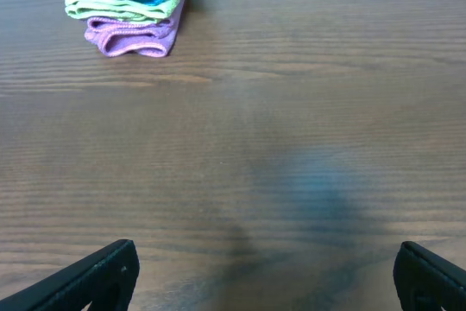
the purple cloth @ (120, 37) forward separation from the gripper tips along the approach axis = 27.0 cm
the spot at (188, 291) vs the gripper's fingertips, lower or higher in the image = lower
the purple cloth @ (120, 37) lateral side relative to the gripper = left
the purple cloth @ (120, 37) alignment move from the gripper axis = left by 16.3 cm / up by 5.4 cm
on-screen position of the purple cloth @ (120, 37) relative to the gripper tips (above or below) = above
